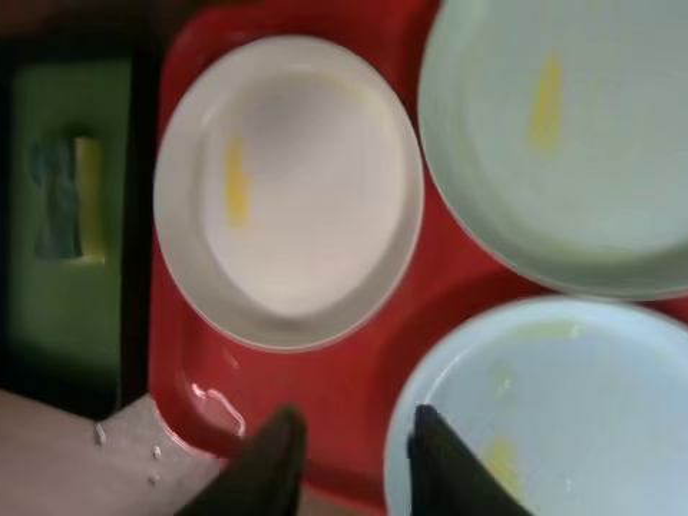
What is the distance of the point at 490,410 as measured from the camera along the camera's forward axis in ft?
0.824

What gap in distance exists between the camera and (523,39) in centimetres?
23.0

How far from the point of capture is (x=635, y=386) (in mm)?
224

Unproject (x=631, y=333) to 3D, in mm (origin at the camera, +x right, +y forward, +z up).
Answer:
(140, 222, -37)

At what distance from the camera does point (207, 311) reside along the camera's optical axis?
1.017 ft

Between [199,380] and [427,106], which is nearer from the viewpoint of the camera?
[427,106]

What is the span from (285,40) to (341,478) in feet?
0.885

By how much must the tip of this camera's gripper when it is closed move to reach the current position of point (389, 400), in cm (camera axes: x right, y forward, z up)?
(2.6, 18.5, -5.1)

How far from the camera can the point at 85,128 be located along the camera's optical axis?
371 millimetres

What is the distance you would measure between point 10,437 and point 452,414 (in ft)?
1.358

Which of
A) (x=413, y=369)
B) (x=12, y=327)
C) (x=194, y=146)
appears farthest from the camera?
(x=12, y=327)

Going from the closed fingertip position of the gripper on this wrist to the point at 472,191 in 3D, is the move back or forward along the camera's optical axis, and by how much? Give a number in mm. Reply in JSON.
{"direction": "forward", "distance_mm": 149}

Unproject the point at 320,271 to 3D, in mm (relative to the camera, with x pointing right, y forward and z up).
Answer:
(-15, 293, -9)

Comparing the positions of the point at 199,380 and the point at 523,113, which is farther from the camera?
the point at 199,380

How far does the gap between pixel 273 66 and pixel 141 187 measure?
0.398 ft

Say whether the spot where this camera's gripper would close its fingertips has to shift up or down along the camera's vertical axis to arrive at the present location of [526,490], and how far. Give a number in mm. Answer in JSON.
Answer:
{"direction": "down", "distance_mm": 90}

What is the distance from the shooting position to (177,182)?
32.2cm

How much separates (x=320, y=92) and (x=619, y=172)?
0.173m

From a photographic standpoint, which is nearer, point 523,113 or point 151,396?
point 523,113

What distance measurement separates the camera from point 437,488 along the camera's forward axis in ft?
0.222

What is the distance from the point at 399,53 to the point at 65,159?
0.849 ft

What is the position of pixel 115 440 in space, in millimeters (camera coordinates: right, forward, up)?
(-184, 377, -148)

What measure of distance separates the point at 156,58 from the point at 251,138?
0.086 metres

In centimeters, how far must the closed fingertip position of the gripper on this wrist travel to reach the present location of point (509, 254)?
16.5

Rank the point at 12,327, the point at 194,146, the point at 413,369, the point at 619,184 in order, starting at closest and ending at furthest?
the point at 619,184 < the point at 413,369 < the point at 194,146 < the point at 12,327

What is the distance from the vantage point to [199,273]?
1.056 feet

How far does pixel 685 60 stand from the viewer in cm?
20.9
